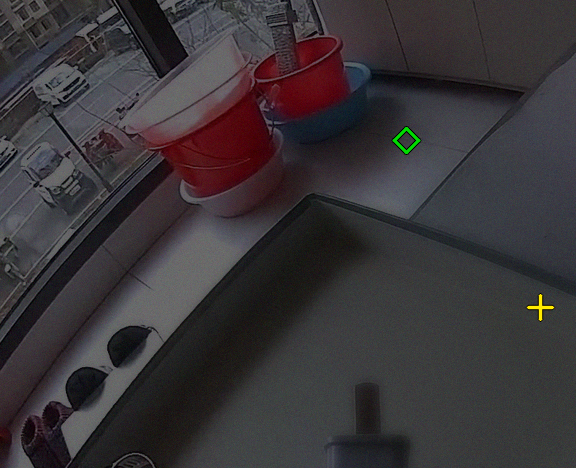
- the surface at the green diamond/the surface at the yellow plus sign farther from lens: surface at the green diamond
